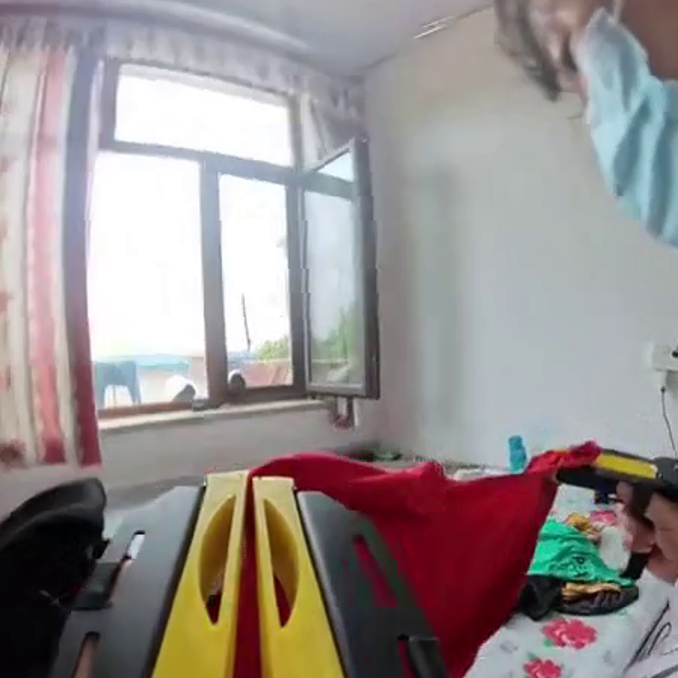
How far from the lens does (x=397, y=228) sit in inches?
108.46

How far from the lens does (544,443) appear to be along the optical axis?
2010 mm

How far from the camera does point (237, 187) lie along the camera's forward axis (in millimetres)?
2730

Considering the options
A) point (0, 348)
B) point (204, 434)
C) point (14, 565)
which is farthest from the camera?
point (204, 434)

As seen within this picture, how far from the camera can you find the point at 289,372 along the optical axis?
285.5 cm

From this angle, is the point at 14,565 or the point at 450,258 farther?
the point at 450,258

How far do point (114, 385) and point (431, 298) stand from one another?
6.143 feet

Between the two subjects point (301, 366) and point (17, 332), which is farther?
point (301, 366)

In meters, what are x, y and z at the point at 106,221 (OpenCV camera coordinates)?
(-1.220, -0.719, 2.130)

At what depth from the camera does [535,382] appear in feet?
6.91

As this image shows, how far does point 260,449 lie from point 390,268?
140.5 cm

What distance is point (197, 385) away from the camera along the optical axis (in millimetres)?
2431

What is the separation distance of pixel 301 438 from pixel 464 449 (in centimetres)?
99.7

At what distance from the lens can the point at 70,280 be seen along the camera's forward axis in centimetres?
167.5

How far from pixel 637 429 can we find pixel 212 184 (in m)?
2.65

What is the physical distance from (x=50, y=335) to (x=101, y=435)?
558 mm

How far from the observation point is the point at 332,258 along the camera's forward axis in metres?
2.81

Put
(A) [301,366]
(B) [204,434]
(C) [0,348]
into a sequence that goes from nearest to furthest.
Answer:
1. (C) [0,348]
2. (B) [204,434]
3. (A) [301,366]

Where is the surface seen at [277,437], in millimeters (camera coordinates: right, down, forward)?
(-368, 578, 2486)

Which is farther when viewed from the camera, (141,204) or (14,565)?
(141,204)

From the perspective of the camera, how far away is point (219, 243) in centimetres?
259.8

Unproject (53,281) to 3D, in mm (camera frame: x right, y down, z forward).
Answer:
(-1237, -335, 1654)

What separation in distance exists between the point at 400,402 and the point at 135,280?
177.4cm
